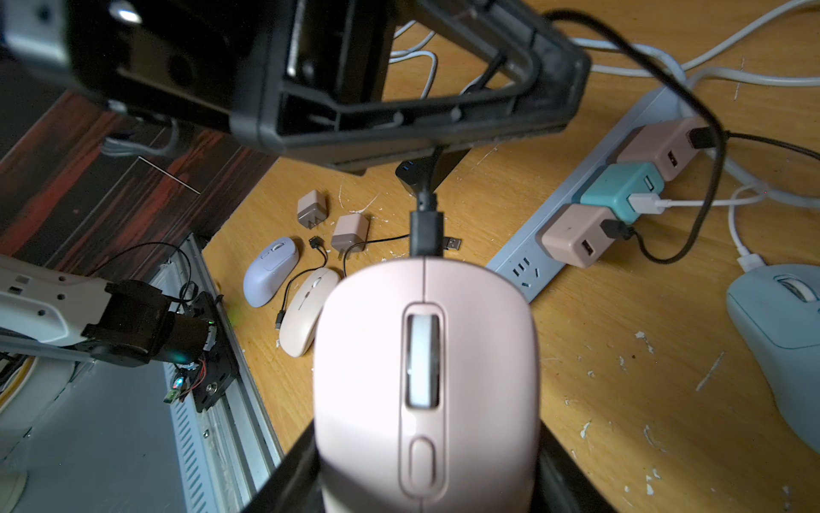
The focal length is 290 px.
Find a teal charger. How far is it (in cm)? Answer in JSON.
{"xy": [622, 180], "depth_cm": 20.8}
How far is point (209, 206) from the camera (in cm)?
64.6
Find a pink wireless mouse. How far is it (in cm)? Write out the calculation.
Position in the image: (425, 351)
Endpoints: (314, 385), (539, 385)
Size in the image = 539 − 314 = 225 px
Physical size ≈ 5.4 cm
Depth = focal length × physical size ÷ size in the image = 290 × 5.4 ÷ 225 = 7.0 cm
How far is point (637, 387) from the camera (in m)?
0.210
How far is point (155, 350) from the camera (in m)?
0.368
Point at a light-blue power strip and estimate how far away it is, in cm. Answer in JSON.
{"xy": [522, 262], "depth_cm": 24.7}
